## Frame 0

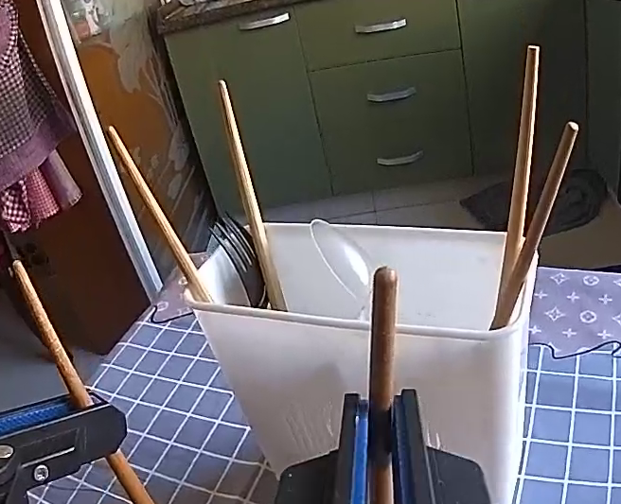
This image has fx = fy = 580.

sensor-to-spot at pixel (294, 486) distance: 9.4 centimetres
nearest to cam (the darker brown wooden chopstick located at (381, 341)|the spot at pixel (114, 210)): the darker brown wooden chopstick located at (381, 341)
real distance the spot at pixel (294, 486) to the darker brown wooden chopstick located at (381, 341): 3.4 centimetres
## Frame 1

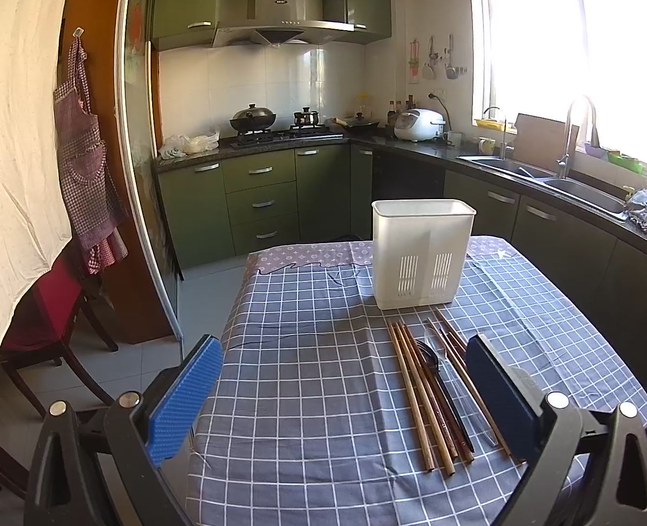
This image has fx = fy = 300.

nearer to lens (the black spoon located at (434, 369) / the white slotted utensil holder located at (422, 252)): the black spoon
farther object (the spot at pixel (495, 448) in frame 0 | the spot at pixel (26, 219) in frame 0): the spot at pixel (26, 219) in frame 0
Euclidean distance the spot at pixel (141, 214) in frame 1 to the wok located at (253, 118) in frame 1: 103.3 centimetres
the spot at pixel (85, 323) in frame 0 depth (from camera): 162.2 centimetres
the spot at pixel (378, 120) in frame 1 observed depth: 205.7 centimetres
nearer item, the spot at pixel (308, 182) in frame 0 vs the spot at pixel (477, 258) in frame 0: the spot at pixel (477, 258) in frame 0
